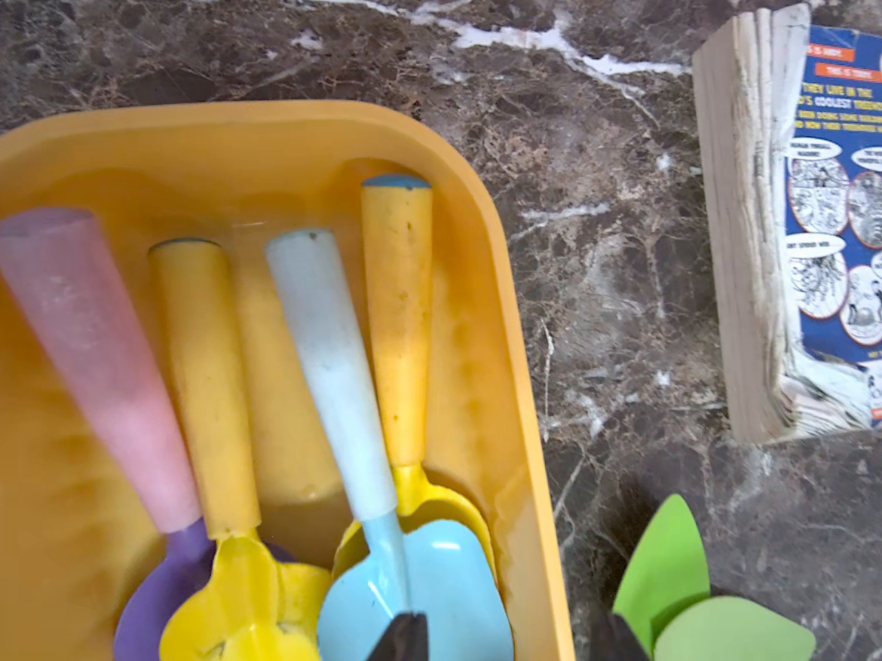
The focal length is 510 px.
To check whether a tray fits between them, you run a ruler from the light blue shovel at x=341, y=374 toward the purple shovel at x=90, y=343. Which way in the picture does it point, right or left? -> left
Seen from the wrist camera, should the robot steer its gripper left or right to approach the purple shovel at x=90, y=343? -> left
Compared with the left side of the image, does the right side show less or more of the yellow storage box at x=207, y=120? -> less
